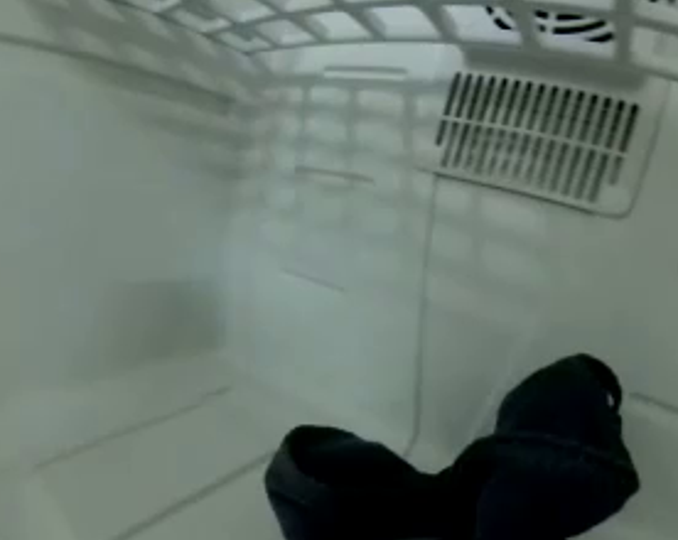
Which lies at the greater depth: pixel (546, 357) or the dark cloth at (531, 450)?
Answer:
Pixel (546, 357)
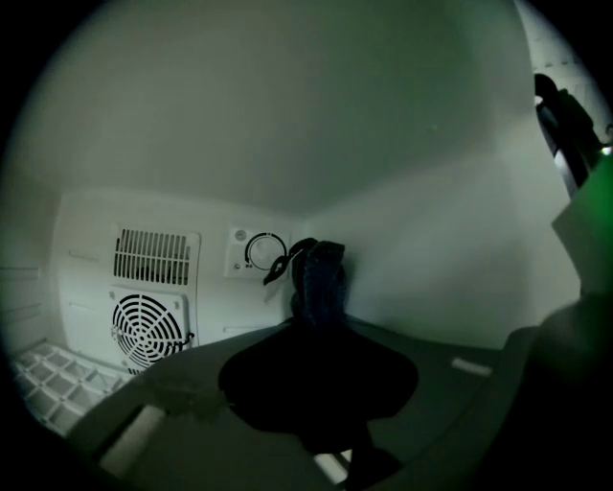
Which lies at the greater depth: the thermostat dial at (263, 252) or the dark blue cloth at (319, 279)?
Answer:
The thermostat dial
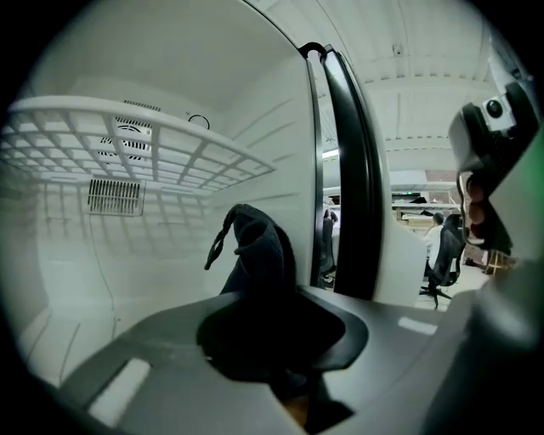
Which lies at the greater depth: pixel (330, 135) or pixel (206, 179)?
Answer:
Pixel (330, 135)
